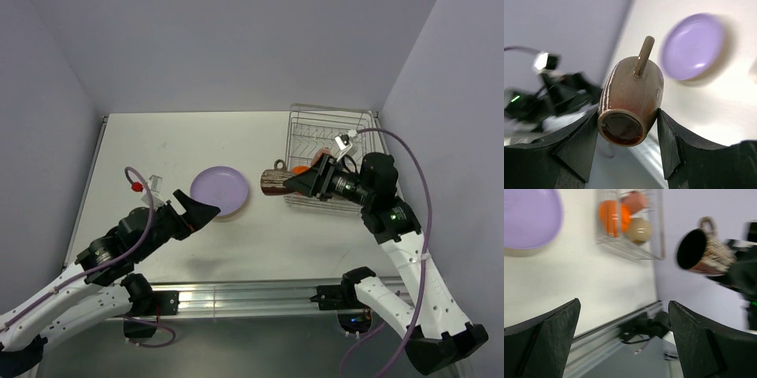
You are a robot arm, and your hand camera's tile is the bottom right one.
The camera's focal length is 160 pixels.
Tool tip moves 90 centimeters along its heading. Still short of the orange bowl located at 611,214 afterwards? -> No
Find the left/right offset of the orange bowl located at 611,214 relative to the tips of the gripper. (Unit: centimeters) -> Left: 5.2 centimeters
